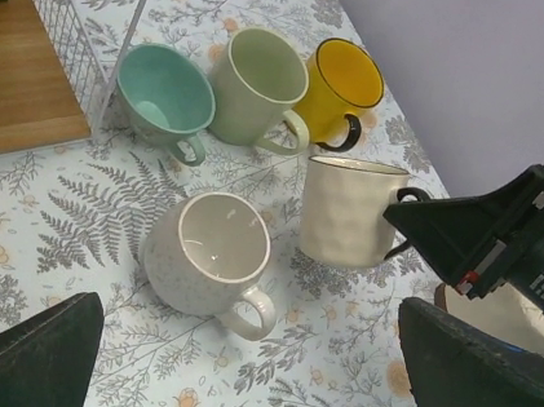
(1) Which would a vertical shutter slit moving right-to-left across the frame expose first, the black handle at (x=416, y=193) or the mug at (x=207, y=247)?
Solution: the black handle
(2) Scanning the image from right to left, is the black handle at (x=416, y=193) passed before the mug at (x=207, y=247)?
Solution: yes
